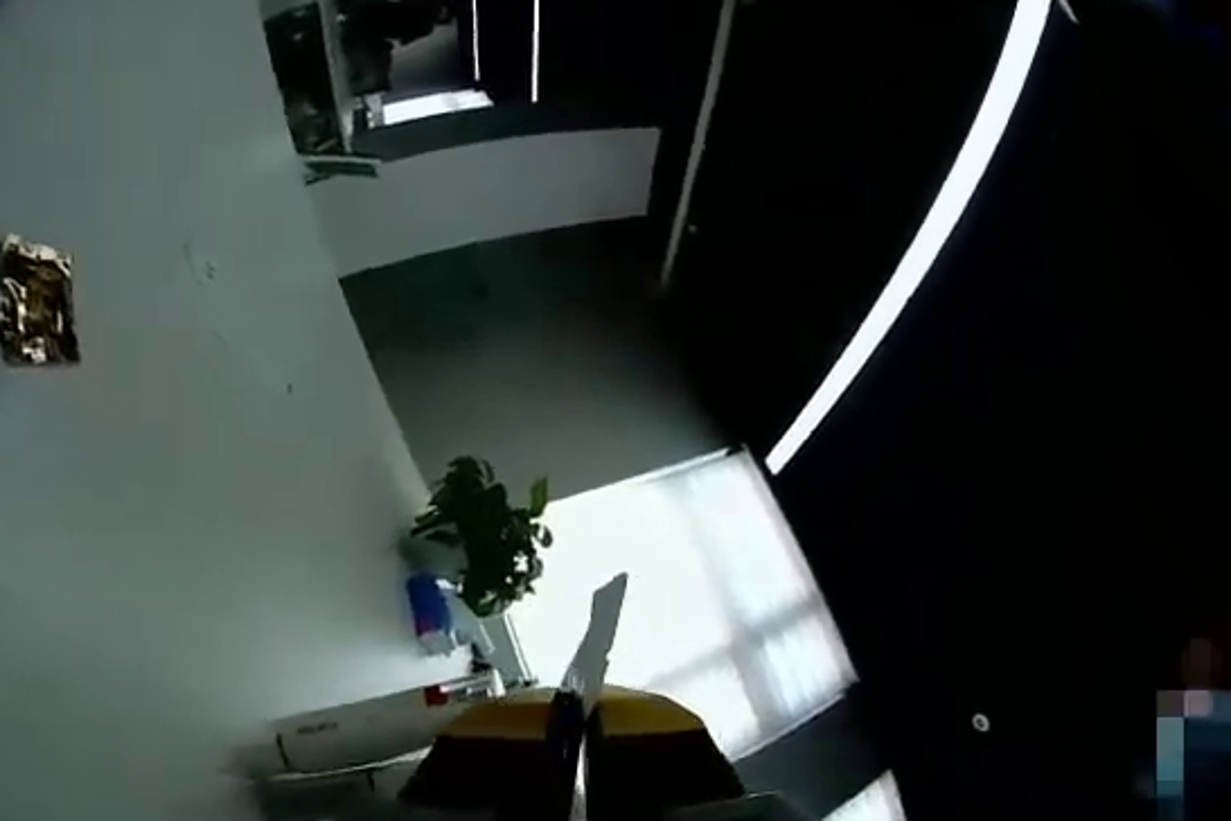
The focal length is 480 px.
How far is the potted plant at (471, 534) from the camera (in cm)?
112.6
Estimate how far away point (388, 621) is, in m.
0.68
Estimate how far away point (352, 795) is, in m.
0.20
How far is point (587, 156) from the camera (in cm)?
259.2
